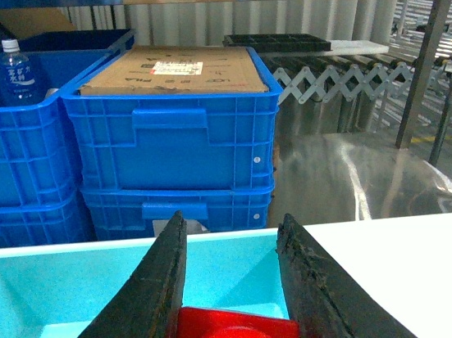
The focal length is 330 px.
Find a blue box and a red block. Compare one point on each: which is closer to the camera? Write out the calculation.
Blue box: pixel (194, 141), depth ≈ 48.8 cm
Red block: pixel (197, 322), depth ≈ 7.8 cm
Comparison: 7.8 < 48.8
Closer: red block
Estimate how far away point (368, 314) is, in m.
0.064
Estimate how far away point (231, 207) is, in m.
0.531
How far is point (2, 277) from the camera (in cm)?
33.3
